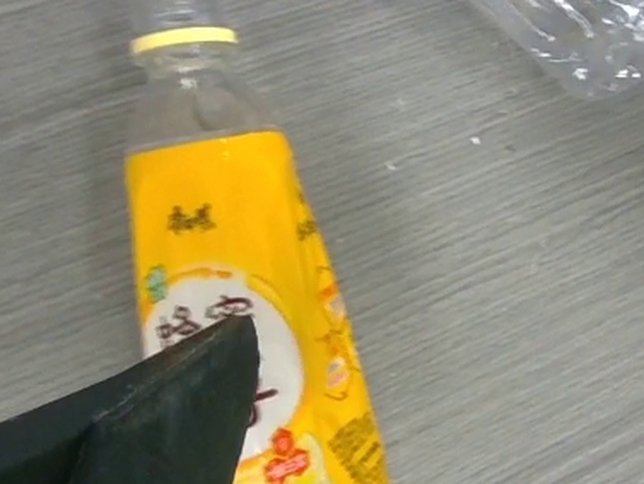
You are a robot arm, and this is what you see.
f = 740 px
* **the spot at pixel column 456, row 194 camera range (millimetres):** 278
* **camera depth of the spot at pixel column 292, row 7 (millimetres):** 261
* **depth at the spot at pixel column 14, row 94 (millimetres):** 252
* **estimated depth of the spot at pixel column 479, row 397 (millimetres):** 290
